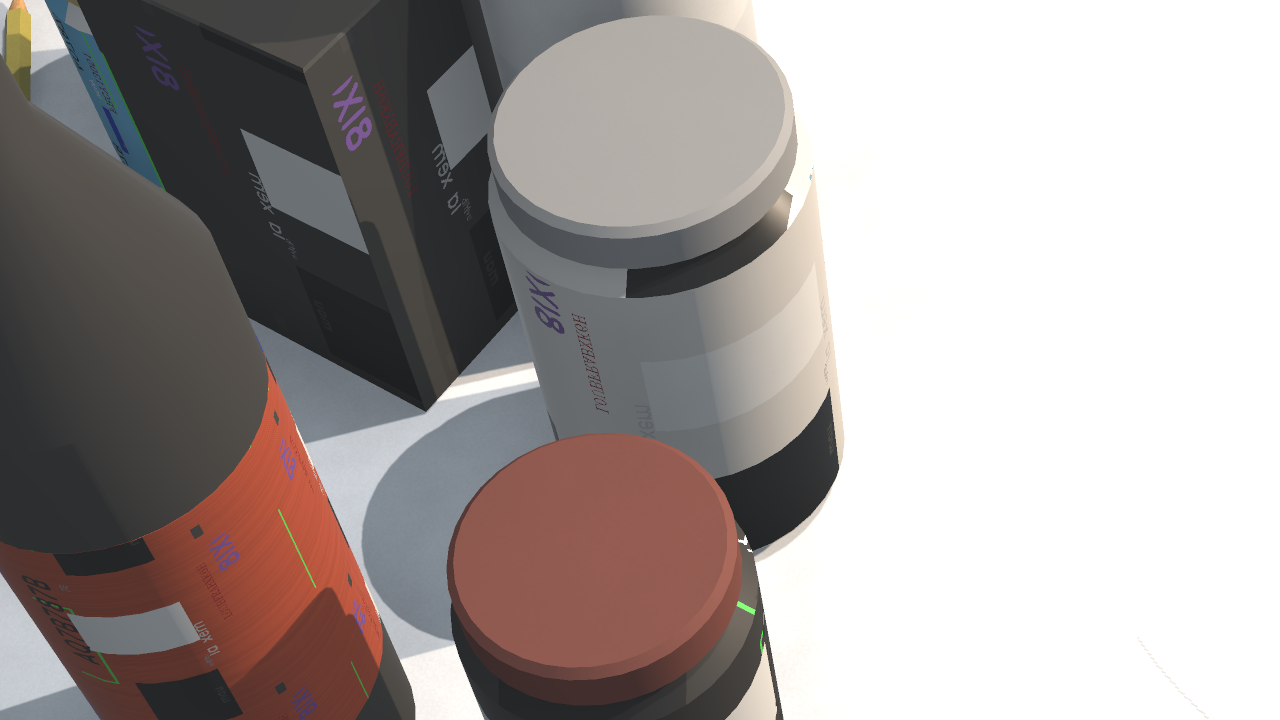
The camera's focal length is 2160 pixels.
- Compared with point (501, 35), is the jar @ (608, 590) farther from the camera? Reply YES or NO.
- NO
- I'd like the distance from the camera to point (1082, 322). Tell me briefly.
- Maybe 25.7 inches.
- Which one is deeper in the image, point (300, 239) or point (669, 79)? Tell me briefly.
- The farther one is point (300, 239).
